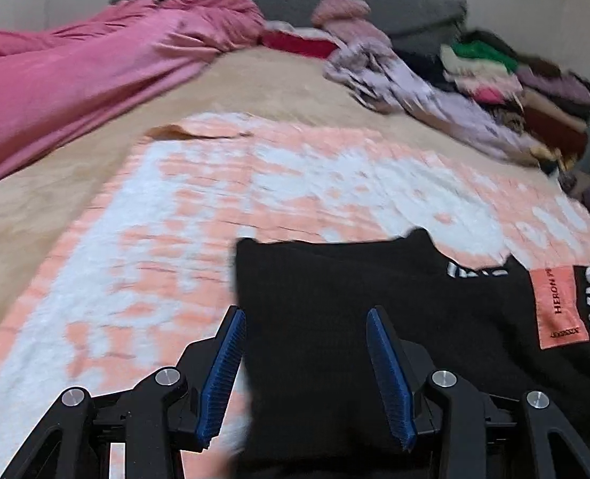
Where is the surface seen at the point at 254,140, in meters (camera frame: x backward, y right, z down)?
(-0.456, -0.059, -0.142)

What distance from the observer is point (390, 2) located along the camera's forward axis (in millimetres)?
1478

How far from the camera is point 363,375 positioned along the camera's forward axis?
17.7cm

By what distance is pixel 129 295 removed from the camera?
21.2cm

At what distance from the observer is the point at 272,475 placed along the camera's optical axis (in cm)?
12.9

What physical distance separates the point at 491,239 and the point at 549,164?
1533 mm

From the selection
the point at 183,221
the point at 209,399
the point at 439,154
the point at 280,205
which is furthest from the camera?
the point at 439,154

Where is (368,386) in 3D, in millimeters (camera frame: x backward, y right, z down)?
(-171, 42, 84)

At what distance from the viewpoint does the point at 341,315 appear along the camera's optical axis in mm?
210

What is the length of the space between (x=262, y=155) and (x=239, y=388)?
12.34 inches

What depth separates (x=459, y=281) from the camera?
260 mm

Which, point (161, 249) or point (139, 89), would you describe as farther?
point (139, 89)

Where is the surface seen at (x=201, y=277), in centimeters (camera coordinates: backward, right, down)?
(-24.0, -7.0, 2.9)

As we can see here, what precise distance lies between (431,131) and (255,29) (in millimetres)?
998

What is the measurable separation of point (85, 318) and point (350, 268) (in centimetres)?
19.8

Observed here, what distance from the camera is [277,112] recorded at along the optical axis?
1.965 feet

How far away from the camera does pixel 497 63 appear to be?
4.246 ft

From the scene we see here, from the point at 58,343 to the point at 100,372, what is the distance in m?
0.04

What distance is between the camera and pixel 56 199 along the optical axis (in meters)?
0.28

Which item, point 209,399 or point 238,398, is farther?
point 238,398

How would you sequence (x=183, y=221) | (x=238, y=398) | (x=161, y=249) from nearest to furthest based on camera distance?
1. (x=238, y=398)
2. (x=161, y=249)
3. (x=183, y=221)

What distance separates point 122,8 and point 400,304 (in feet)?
4.61

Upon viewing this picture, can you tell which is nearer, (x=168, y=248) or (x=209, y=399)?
(x=209, y=399)
